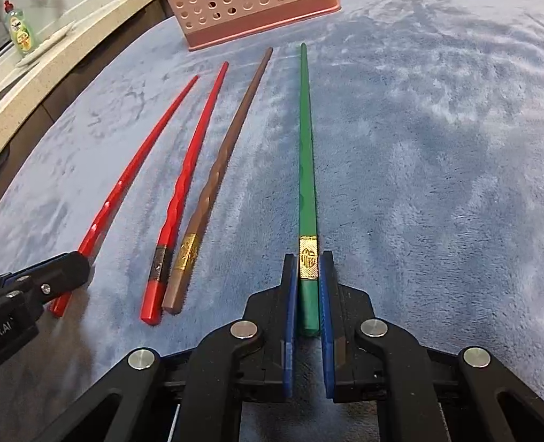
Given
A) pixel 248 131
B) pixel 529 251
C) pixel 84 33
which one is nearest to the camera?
pixel 529 251

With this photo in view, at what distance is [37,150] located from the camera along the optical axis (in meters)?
0.34

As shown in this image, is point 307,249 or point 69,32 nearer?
point 307,249

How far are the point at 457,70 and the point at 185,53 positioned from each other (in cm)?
30.1

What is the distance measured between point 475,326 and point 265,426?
7.9 cm

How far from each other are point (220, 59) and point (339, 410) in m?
0.29

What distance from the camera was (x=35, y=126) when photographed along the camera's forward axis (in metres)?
0.40

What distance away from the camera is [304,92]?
0.20 m

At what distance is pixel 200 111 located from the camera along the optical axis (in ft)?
0.78

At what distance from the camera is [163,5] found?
715 millimetres

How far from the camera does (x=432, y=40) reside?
0.650 feet

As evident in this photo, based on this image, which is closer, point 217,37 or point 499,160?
point 499,160

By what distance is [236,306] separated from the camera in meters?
0.13

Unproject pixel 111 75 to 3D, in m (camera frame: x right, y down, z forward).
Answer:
(-0.241, -0.201, 0.410)

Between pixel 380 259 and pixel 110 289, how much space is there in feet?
0.45

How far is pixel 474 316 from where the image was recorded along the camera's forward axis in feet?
0.31

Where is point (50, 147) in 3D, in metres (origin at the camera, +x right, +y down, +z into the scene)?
(-0.272, -0.077, 0.328)

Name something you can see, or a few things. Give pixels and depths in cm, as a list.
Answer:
- blue plush cloth (495,155): 12.5 cm
- green chopstick (306,155): 16.3 cm
